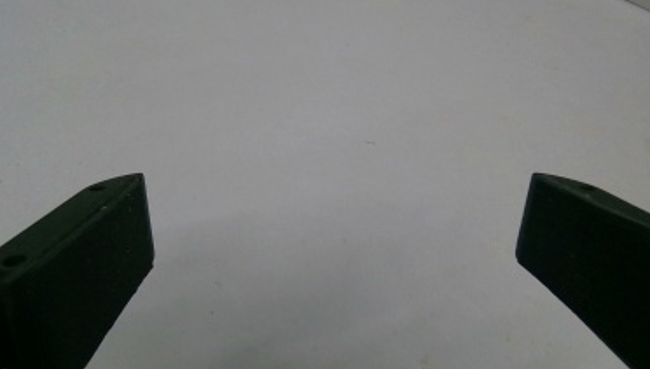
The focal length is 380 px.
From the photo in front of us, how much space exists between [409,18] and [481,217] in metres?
0.163

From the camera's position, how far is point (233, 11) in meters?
0.244

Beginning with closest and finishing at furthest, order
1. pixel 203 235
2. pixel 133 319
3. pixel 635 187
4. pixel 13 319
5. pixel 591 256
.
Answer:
pixel 13 319, pixel 591 256, pixel 133 319, pixel 203 235, pixel 635 187

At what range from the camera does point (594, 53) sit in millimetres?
282

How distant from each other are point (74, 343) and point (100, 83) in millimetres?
168

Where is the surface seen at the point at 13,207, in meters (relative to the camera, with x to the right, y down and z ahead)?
(-0.124, 0.009, 0.144)

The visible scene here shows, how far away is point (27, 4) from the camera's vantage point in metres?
0.220

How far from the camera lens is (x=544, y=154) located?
0.209m

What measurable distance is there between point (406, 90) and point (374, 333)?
0.464 ft

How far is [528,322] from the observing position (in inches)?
5.90

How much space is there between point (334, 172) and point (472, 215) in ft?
0.218

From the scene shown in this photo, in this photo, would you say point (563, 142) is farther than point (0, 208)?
Yes

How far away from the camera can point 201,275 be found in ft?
0.461

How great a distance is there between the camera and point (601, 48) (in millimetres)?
288

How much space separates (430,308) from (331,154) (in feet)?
0.270

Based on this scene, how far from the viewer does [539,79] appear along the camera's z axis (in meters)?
0.250

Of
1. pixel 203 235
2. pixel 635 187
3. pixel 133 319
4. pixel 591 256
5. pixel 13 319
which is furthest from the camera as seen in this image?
pixel 635 187

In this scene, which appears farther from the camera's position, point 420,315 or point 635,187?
point 635,187

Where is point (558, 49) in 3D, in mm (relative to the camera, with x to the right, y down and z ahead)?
(166, -96, 276)

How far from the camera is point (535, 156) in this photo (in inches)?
8.14

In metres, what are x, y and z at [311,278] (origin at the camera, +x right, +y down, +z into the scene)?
(-0.005, 0.036, 0.147)

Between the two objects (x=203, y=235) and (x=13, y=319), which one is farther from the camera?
(x=203, y=235)

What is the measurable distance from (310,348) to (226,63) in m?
0.159
